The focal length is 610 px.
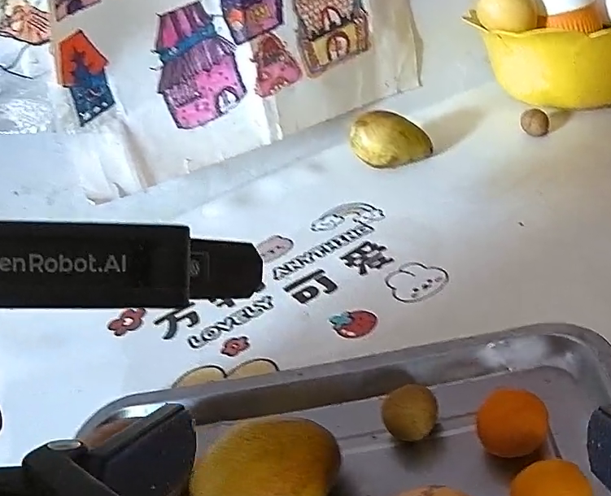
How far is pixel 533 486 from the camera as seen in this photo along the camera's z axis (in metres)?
0.22

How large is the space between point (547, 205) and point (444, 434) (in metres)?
0.23

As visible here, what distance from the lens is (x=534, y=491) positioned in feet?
0.70

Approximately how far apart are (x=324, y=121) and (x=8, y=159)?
1.019 ft

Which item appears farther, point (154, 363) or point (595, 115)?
point (595, 115)

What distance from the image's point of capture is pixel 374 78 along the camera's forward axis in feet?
2.04

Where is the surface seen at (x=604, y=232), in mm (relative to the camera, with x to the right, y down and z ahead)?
(209, -12, 392)

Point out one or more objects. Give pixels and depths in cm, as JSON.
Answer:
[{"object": "big yellow mango", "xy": [263, 475], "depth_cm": 24.5}, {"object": "metal tray", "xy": [580, 345], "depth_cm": 29.3}, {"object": "small brown fruit", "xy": [408, 412], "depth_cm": 28.4}]

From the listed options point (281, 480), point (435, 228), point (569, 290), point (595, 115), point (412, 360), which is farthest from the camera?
point (595, 115)

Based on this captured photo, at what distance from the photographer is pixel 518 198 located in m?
0.46

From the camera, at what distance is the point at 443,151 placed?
0.56 meters

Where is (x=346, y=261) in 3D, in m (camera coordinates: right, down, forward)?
(0.030, 0.010, 0.449)

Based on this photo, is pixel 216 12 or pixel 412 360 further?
pixel 216 12

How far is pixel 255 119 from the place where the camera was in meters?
0.57

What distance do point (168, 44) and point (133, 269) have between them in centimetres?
41.7

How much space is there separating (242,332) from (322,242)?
108mm

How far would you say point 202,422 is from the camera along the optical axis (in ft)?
1.11

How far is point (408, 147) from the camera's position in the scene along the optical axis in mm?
538
